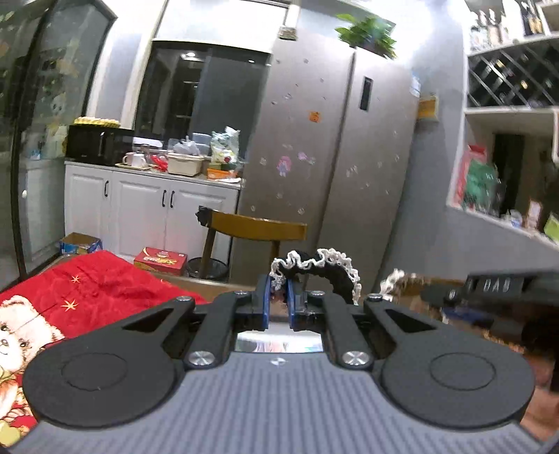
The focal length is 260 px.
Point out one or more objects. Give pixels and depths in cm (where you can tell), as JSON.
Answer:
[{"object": "brown scrunchie", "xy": [402, 283]}, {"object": "fridge", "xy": [332, 168], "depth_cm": 137.7}]

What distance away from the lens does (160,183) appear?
62.37 inches

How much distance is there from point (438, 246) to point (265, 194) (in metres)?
0.962

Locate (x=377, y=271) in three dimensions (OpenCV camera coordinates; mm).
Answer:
(626, 327, 1578)

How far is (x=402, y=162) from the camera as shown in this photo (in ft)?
4.680

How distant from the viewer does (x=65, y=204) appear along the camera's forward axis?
1505 millimetres

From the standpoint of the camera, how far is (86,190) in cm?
150.1

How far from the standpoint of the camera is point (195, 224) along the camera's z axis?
5.532 feet

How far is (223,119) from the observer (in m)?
1.963

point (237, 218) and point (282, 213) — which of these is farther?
point (282, 213)

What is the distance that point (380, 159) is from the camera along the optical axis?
1396mm

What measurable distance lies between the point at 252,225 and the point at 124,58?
194.2cm

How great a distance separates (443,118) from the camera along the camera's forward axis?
48.38 inches

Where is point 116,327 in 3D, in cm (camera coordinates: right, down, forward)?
(-5.1, 3.4, 6.6)

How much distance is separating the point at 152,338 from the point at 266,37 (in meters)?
2.354

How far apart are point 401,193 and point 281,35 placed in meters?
1.152

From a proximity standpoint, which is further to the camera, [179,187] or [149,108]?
[149,108]

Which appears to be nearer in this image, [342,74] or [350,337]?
[350,337]
